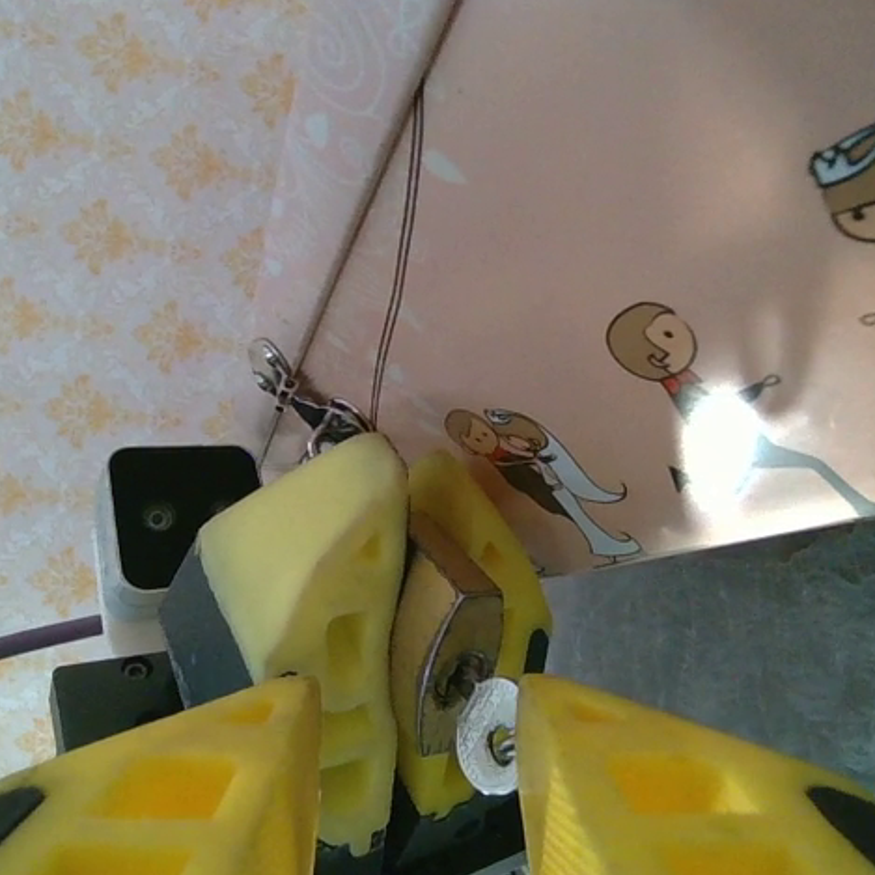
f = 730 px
(1) Approach-axis distance from fingertips to the key near column 484, row 747, please. Answer in inches.
Solution: 0.4
(2) In the left-right direction, how far is the padlock near column 439, row 638 from the fingers, in inches?
Solution: 0.1 to the right
(3) What distance along the pointing axis separates the jaws from the padlock near column 439, row 638, in inches?
Solution: 0.5
(4) wrist camera: gripper needs up or down to point at the key near column 484, row 747?
Solution: down
